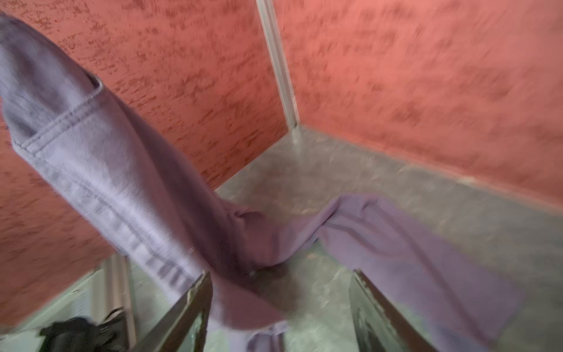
Is the cloth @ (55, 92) beyond where the jaws end up after a 9 in advance along their pointing direction? Reply YES or NO.
NO
in the cam frame, jaws up or down toward the cloth
Up
How far must the arm move sideways so the gripper is aligned with the cloth? Roughly is fine.
7 in left
